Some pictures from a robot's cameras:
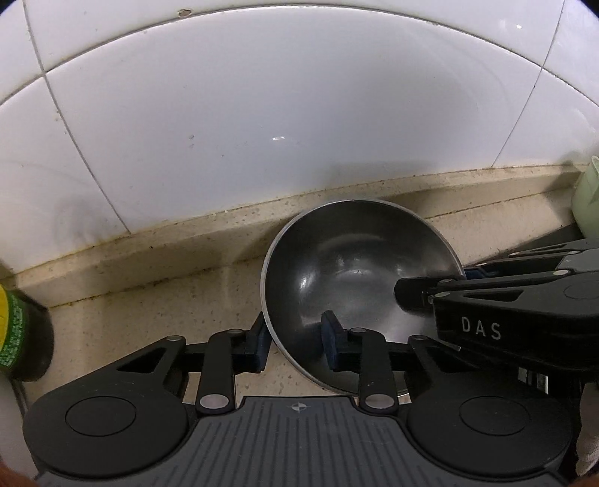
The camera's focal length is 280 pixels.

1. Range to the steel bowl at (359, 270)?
0.165 metres, roughly.
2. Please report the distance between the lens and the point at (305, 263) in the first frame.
0.158 metres, roughly.
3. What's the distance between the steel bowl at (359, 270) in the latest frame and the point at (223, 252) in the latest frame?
Roughly 0.098 metres in a straight line.
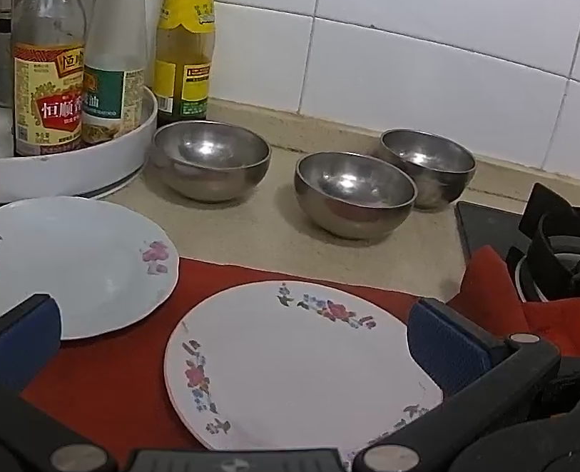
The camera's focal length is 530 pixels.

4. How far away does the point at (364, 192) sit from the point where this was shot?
0.540 metres or so.
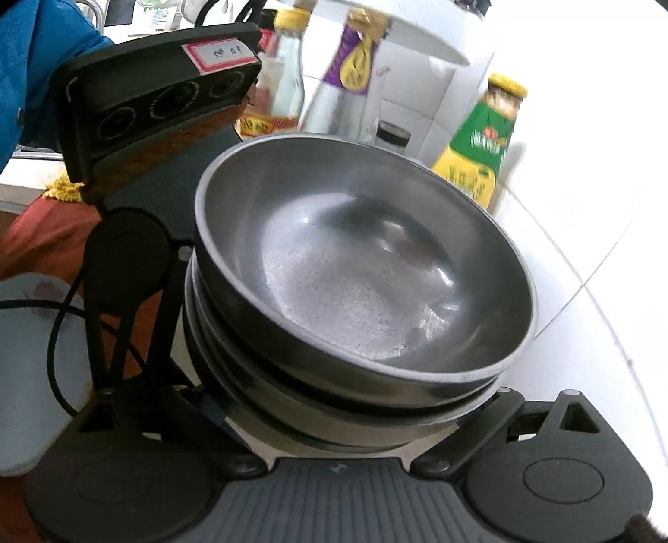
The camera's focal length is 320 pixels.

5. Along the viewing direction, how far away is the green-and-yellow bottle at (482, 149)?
Maybe 0.244 metres.
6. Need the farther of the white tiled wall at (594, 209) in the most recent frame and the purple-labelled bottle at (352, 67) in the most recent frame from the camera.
Probably the purple-labelled bottle.
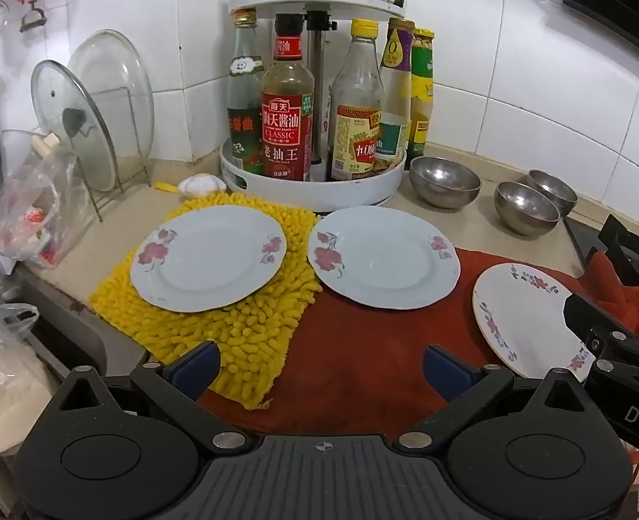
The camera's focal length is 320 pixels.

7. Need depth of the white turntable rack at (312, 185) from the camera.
Maybe 0.384 metres.
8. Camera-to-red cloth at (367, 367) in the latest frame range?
Looks like 0.258 metres.
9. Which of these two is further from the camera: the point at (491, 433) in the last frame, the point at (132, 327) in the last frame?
The point at (132, 327) in the last frame, I'd say.
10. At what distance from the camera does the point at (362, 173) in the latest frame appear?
Depth: 0.402 metres.
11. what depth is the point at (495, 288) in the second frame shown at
Roughly 0.396 metres.
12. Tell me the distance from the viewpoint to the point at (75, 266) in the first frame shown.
Estimated at 0.161 metres.
